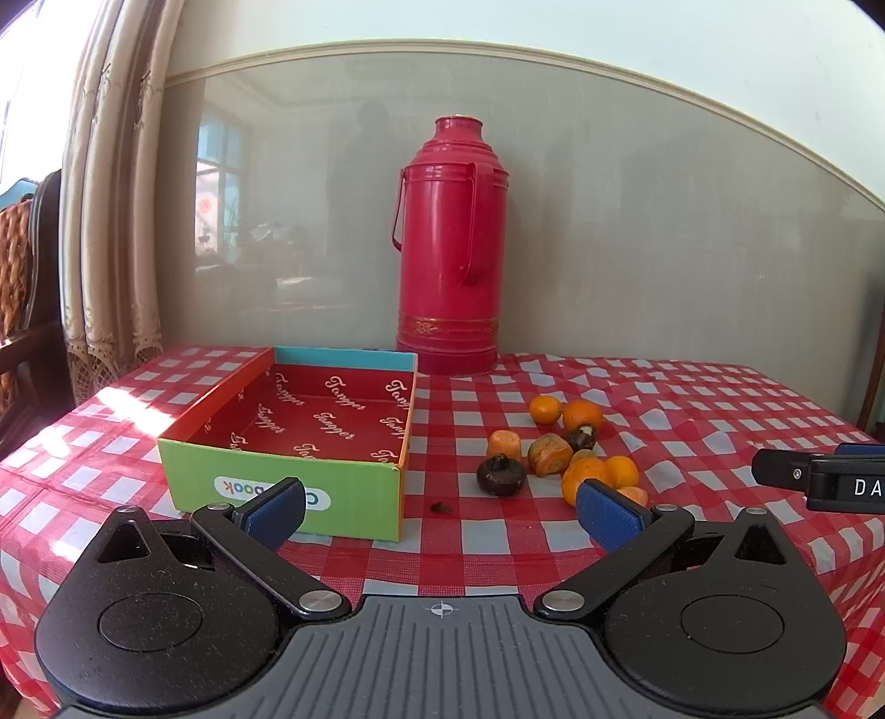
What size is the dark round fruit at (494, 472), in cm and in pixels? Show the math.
Physical size ≈ 3.6 cm
Opposite edges: (479, 465), (521, 486)
Size in pixels = √((521 - 479)² + (486 - 465)²) = 47 px
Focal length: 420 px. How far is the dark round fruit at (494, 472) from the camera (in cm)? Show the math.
Distance from the camera = focal length × physical size / size in pixels = 420 × 3.6 / 47 = 32.2 cm
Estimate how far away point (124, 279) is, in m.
0.566
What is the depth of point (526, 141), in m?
0.605
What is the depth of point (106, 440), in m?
0.310
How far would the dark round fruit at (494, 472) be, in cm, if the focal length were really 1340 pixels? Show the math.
Distance from the camera = focal length × physical size / size in pixels = 1340 × 3.6 / 47 = 102.6 cm
